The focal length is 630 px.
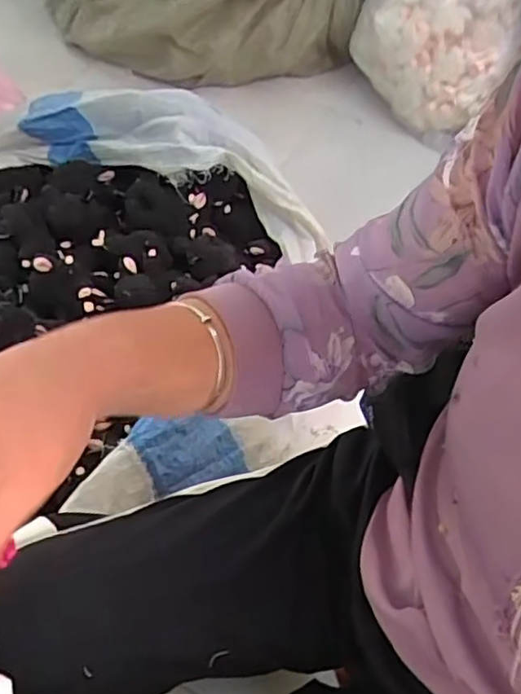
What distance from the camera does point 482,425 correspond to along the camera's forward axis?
12.36 inches

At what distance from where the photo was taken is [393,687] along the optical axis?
0.41 meters

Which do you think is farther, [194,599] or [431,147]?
[431,147]

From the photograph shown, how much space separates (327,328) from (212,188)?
0.76 m

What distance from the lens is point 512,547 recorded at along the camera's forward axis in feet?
0.97

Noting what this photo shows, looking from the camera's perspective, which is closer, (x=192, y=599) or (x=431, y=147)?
(x=192, y=599)

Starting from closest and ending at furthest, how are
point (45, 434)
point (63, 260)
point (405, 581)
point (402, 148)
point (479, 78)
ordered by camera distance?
point (45, 434)
point (405, 581)
point (63, 260)
point (479, 78)
point (402, 148)

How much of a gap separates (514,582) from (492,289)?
0.15 meters

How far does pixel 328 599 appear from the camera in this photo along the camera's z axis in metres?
0.49

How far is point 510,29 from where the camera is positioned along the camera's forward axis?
126.7 centimetres

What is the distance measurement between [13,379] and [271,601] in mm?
306

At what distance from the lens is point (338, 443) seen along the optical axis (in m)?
0.56

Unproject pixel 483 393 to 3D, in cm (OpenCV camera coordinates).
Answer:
(11.3, 2.4, 31.4)

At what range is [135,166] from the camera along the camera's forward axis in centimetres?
110.9

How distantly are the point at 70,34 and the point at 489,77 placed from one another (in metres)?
0.96

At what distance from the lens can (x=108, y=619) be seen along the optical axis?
1.449 feet

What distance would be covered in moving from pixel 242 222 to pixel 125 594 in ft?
2.63

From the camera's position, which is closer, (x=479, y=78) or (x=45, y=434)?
(x=45, y=434)

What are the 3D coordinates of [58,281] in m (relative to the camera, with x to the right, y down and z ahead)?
(-0.317, -0.101, 1.031)

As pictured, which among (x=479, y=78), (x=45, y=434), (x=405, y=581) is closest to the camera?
(x=45, y=434)

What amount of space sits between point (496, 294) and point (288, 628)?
31.5cm

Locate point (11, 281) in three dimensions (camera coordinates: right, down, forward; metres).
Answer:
(-0.411, -0.107, 1.092)

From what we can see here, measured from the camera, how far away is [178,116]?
1.07 m
